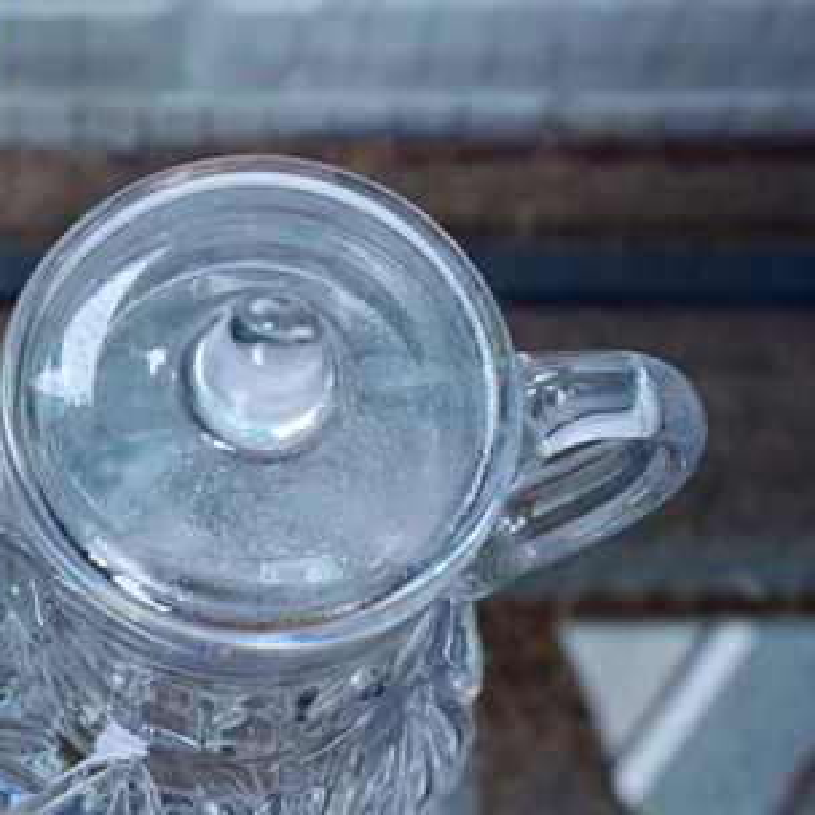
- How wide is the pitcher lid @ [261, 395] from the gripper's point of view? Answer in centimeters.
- around 12.0 cm
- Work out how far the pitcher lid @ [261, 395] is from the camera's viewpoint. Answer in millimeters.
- around 677 mm
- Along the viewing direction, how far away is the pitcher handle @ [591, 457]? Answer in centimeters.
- around 74.2 cm
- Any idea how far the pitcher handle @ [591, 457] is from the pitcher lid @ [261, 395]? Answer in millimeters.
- around 109 mm
